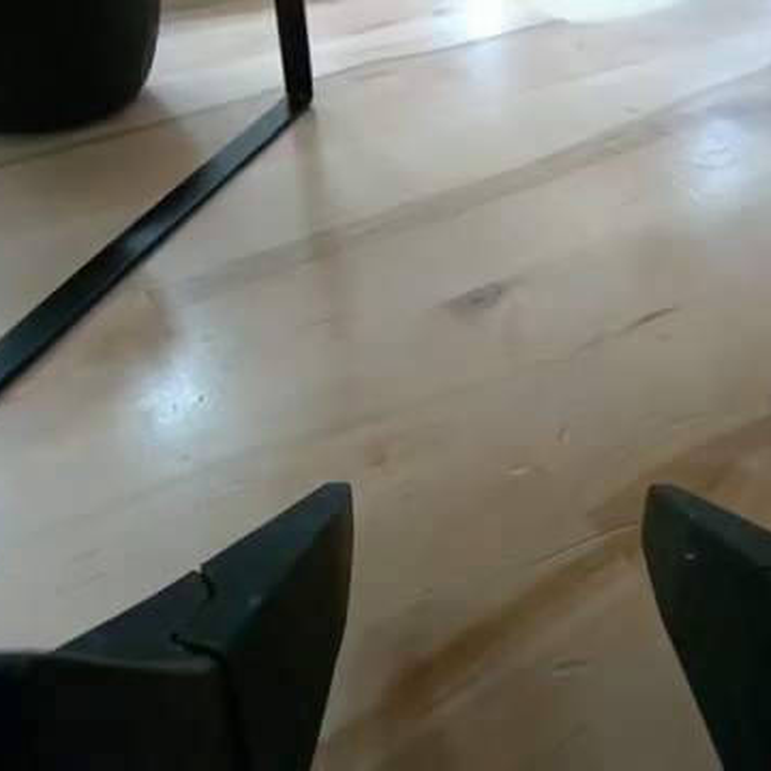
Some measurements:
Question: State whether the plant pot at (26, 65) appears left or right of the gripper.
Answer: left

Question: wrist cam says up or down from the gripper's centerline for the plant pot at (26, 65)?
Answer: up

